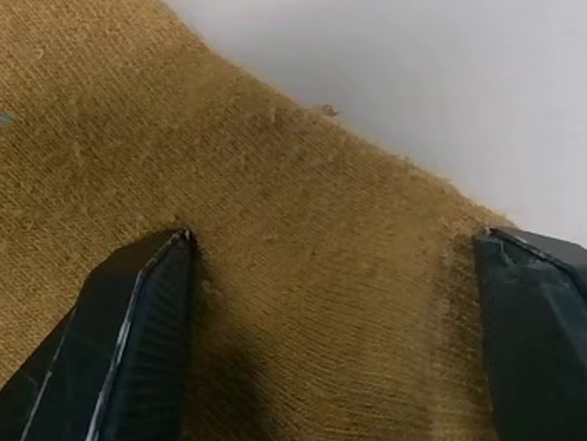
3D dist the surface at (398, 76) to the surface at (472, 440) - 7.1 cm
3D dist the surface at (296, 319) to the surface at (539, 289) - 3.4 cm
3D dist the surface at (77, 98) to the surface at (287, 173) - 3.5 cm
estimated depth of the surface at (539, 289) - 7.6 cm
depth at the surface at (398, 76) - 13.1 cm
